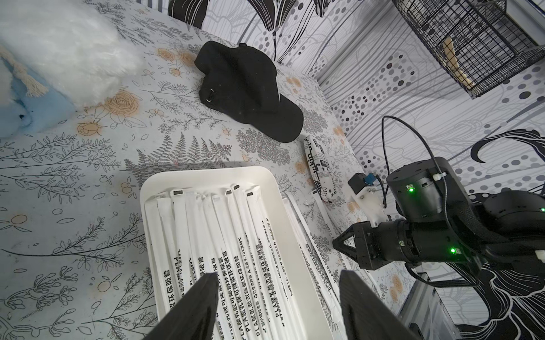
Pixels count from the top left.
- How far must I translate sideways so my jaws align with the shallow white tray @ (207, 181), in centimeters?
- Left 9.5 centimeters.
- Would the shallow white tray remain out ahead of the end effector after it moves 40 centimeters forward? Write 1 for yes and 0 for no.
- 0
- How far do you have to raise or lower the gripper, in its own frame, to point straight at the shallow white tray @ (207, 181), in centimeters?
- Down 4.4 centimeters.
